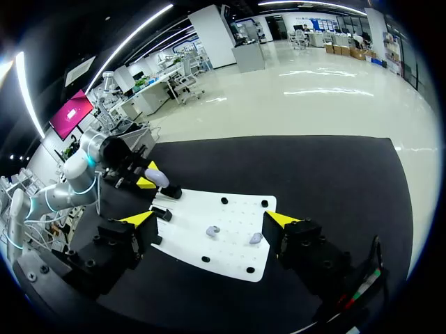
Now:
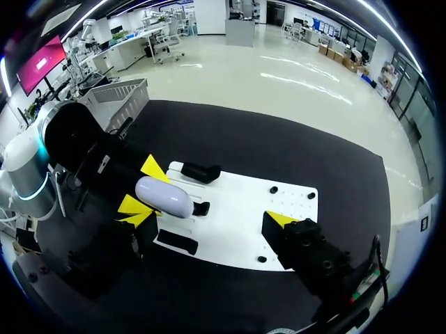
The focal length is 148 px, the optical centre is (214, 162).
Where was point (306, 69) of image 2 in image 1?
[319, 75]
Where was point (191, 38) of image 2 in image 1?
[209, 73]
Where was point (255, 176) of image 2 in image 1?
[215, 190]
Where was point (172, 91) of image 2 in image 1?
[198, 129]
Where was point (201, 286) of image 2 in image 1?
[164, 274]
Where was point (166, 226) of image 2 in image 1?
hidden
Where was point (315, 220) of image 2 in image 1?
hidden
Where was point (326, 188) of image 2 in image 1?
[293, 193]
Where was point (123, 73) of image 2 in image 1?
[152, 117]
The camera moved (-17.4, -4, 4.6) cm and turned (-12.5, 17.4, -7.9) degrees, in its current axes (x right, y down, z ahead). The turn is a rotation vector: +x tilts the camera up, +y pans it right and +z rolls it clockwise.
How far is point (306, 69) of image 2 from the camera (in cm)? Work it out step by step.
In image 1: (319, 75)
Lens distortion: too large to triangulate
Estimated depth ≈ 215.9 cm
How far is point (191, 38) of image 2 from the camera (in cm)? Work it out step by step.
In image 1: (209, 73)
Lens distortion: too large to triangulate
Estimated depth ≈ 344.0 cm
